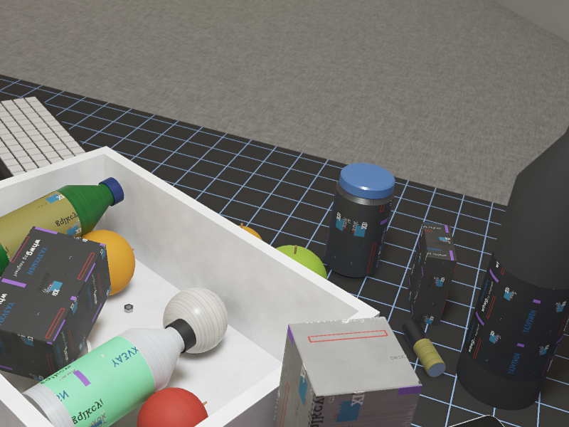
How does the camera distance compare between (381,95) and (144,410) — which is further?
(381,95)

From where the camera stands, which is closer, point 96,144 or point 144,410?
point 144,410

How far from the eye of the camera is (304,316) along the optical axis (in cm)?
73.2

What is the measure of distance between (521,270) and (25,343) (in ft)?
1.449

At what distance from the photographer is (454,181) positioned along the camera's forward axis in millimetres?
2567

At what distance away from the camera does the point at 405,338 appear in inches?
33.07

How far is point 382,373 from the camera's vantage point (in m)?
0.506

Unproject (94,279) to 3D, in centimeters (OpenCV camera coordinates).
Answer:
(-17.6, 6.1, 69.7)

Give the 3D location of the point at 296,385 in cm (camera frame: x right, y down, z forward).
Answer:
(0.8, 12.0, 52.5)

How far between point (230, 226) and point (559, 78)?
319.9cm

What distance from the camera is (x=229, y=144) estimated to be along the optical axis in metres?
1.193

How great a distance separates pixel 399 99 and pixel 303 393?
8.971 feet

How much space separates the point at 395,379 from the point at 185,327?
254mm

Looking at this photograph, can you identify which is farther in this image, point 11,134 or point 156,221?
point 11,134

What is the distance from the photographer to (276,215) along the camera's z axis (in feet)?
3.373

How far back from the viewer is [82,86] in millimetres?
2878

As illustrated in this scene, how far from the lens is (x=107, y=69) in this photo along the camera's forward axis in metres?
3.048
